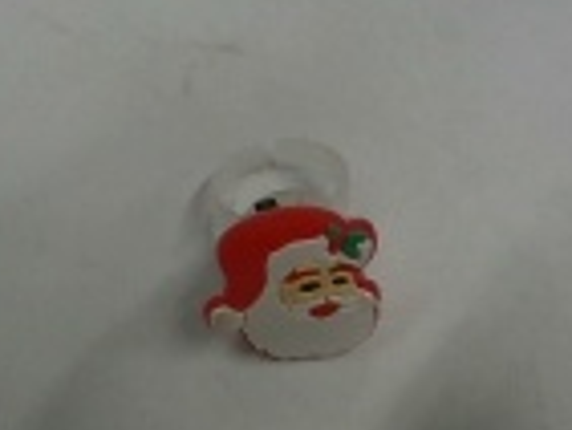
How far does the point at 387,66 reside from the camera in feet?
0.497

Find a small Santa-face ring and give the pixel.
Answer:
(294, 281)

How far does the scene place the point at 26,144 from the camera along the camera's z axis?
135 mm

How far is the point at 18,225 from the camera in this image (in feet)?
0.418

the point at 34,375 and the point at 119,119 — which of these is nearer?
the point at 34,375

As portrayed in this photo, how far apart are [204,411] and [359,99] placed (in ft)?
0.194

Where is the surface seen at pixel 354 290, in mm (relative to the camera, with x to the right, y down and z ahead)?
(9, 10, 113)

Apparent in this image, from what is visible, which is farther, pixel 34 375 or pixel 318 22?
pixel 318 22

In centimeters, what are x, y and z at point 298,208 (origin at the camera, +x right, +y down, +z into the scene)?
(0.1, -0.1, 10.6)

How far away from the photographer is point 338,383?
0.122 m

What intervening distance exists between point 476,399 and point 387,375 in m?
0.013

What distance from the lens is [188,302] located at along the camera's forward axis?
0.410 ft

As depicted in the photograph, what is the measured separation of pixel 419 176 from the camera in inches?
5.56

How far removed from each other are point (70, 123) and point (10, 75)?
0.014 m

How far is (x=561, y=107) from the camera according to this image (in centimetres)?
15.2

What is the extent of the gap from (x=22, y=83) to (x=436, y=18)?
0.073m

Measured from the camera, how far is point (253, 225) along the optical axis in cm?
10.6
